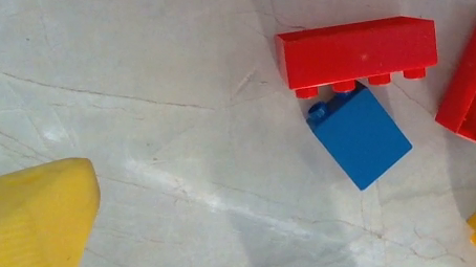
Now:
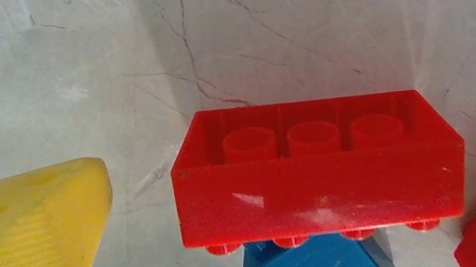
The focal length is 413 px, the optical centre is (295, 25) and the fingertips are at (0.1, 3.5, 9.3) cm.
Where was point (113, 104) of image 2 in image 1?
[224, 32]
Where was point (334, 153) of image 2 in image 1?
[367, 31]
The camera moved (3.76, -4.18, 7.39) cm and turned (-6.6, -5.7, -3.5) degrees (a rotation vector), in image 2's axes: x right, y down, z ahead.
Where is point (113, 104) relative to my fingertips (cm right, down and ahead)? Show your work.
Same point in image 1: (224, 32)
Lens distortion: small
With the camera's turn undone = (224, 32) rotated by (6.6, 5.7, 3.5) degrees = (267, -19)
Shift in x = 267 - 113 = 154 px
Pixels from centre = 267 - 295 = -28 px
Depth = (focal length × move right - pixels from centre × move ahead) / shift = (413 × 3.76 - (-28) × 7.39) / 154 = (1552.88 - (-206.92)) / 154 = 1759.8 / 154 = 11.4 cm
Right of the camera = (x - centre x) × depth / focal length = (113 - 295) × 11.4 / 413 = -5.0 cm
Down from the camera = (y - centre y) × depth / focal length = (104 - 25) × 11.4 / 413 = 2.2 cm
From the fingertips = (right, down, depth) - fingertips = (-5.0, 2.2, 11.4) - (0.1, 3.5, 9.3) = (-5.1, -1.3, 2.1) cm
Is that point where the fingertips would close? no
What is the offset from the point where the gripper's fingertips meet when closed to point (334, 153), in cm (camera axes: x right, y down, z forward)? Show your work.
Same point in image 1: (367, 31)
Lens distortion: small
With the camera's turn undone = (367, 31) rotated by (6.6, 5.7, 3.5) degrees = (412, -11)
Shift in y = -11 - 153 = -164 px
Pixels from centre = -11 - 25 = -36 px
Depth = (focal length × move down - pixels from centre × move ahead) / shift = (413 × (-4.18) - (-36) × 7.39) / (-164) = (-1726.34 - (-266.04)) / (-164) = -1460.3 / (-164) = 8.9 cm
Right of the camera = (x - centre x) × depth / focal length = (334 - 295) × 8.9 / 413 = 0.8 cm
Down from the camera = (y - centre y) × depth / focal length = (153 - 25) × 8.9 / 413 = 2.8 cm
From the fingertips = (right, down, depth) - fingertips = (0.8, 2.8, 8.9) - (0.1, 3.5, 9.3) = (0.7, -0.7, -0.4) cm
Is that point where the fingertips would close? yes
